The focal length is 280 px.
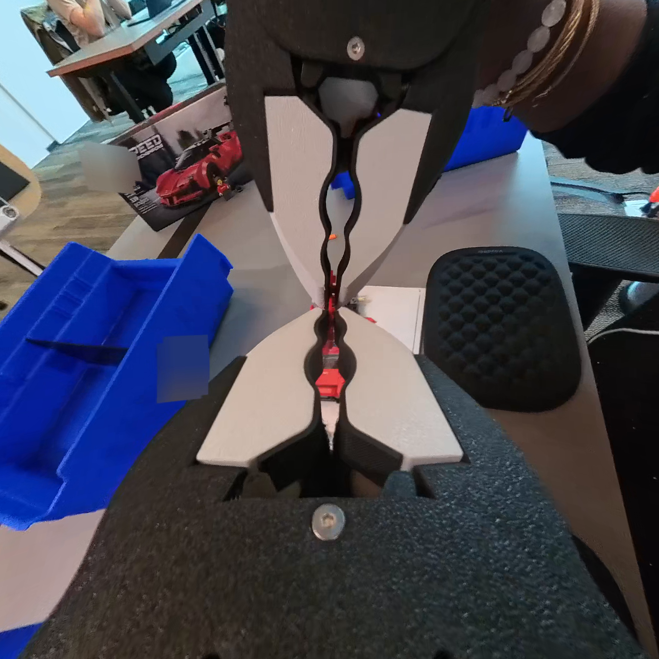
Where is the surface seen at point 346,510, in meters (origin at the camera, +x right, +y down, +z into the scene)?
(0.003, 0.034, 0.051)

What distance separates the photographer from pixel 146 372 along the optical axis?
26.4 centimetres

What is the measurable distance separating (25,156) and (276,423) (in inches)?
208.62

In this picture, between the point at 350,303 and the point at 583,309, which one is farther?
the point at 583,309

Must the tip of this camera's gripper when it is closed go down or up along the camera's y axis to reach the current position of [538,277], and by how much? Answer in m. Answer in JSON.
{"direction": "up", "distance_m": 0.044}

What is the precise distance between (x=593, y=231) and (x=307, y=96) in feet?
1.391

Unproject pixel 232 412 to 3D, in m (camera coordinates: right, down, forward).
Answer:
(-0.026, 0.023, 0.075)

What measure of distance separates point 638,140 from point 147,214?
0.665m

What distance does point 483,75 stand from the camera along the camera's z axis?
0.534ft

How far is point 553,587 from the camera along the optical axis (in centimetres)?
4.2

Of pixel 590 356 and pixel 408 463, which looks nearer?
pixel 408 463

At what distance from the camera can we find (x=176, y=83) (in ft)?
10.879

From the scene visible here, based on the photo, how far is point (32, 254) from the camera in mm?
2226

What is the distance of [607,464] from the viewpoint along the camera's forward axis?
0.678ft

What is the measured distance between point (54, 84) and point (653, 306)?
5.807 meters

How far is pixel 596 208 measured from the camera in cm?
116.6

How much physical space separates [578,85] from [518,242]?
161mm

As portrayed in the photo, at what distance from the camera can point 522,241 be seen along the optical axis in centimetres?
32.9

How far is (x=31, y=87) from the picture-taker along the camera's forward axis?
3.288m

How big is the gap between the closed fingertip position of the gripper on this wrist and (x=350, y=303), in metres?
0.182

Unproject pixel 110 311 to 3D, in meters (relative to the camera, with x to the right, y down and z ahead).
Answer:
(-0.329, -0.026, 0.414)

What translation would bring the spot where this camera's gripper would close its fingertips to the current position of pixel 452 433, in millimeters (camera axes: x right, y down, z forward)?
(31, 35, -75)

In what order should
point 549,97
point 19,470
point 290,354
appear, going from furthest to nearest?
point 19,470 → point 549,97 → point 290,354

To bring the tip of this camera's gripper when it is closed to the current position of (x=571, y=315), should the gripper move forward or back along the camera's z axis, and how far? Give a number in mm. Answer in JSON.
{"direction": "forward", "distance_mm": 122}

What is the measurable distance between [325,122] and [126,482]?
0.425 feet

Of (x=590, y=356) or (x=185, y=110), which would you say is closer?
(x=590, y=356)

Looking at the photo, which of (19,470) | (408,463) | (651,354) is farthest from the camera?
(19,470)
